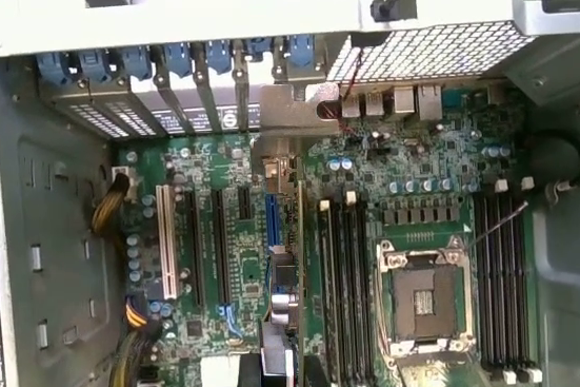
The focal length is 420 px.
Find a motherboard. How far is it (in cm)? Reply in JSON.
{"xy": [421, 300], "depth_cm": 32.6}
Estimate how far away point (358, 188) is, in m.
0.323
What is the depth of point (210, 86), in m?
0.219
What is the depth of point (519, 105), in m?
0.321
